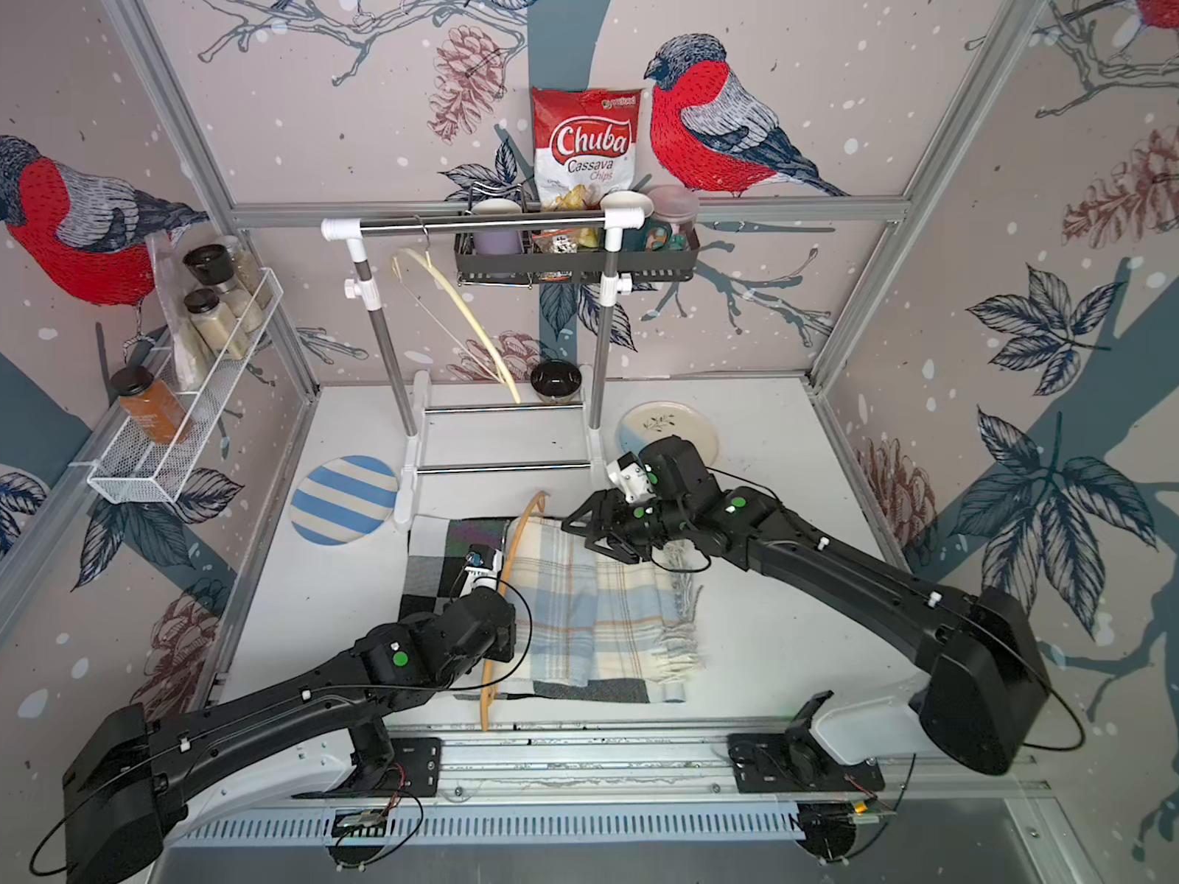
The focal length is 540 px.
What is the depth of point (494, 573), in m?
0.72
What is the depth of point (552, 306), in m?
1.16
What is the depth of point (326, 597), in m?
0.91
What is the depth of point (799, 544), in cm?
53.1
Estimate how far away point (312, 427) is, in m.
1.17
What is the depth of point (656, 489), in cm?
65.3
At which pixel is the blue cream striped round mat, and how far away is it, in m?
(340, 500), 1.036 m
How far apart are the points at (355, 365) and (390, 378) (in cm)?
33.6
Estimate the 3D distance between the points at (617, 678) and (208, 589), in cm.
69.1
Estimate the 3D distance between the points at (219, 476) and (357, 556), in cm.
27.9
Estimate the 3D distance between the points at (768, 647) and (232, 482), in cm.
96.9
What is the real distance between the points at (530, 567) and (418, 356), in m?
0.59
